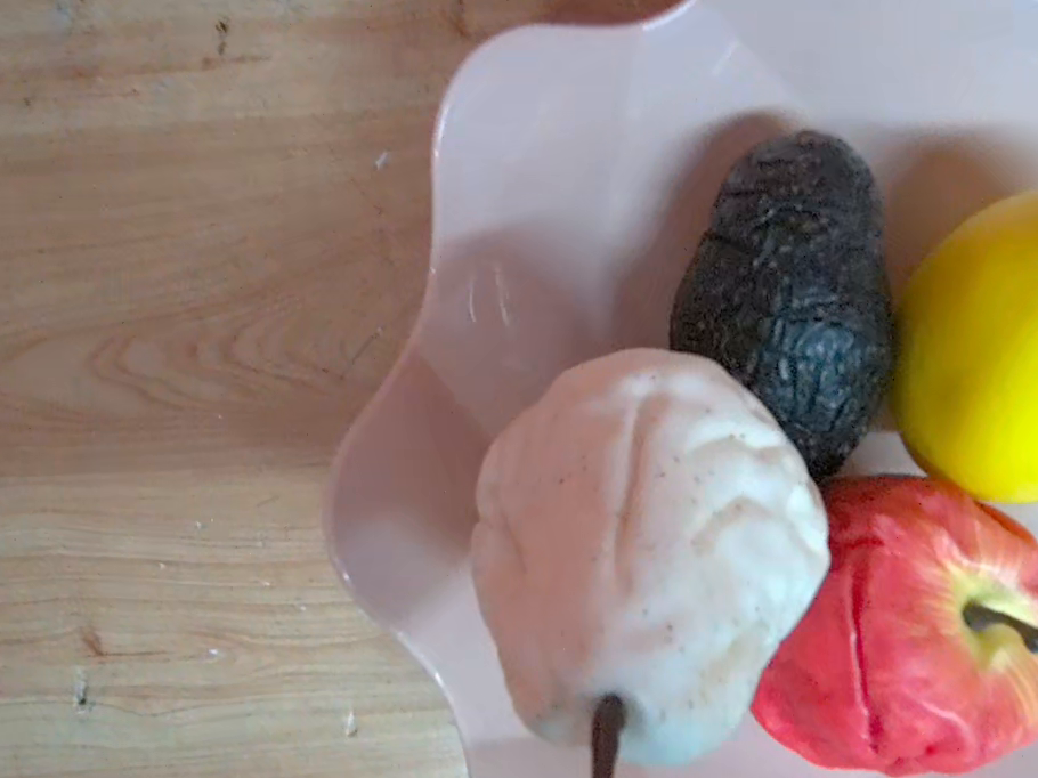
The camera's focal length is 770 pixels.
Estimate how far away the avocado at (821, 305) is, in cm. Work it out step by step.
True size: about 4.9 cm
Edge pixels: (695, 252), (892, 336)
Size in the image = sqrt((892 - 695)^2 + (336 - 252)^2) = 214 px
Distance from the camera = focal length * true size / size in the image = 770 * 4.9 / 214 = 17.6 cm
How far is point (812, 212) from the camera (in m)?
0.171
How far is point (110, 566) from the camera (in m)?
0.235
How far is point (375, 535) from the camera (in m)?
0.169
